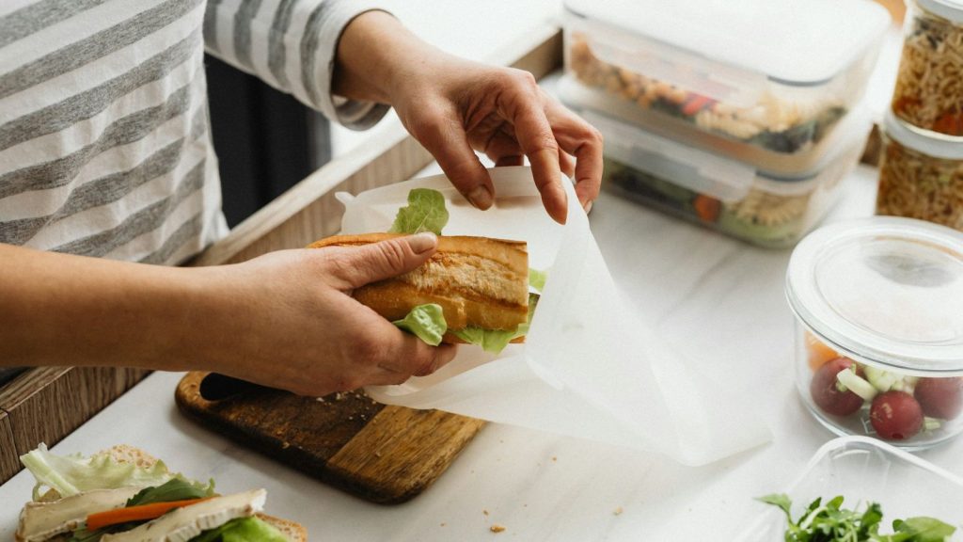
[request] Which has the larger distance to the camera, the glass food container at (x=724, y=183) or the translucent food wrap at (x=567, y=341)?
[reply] the glass food container
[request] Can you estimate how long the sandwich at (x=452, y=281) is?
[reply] approx. 145 millimetres
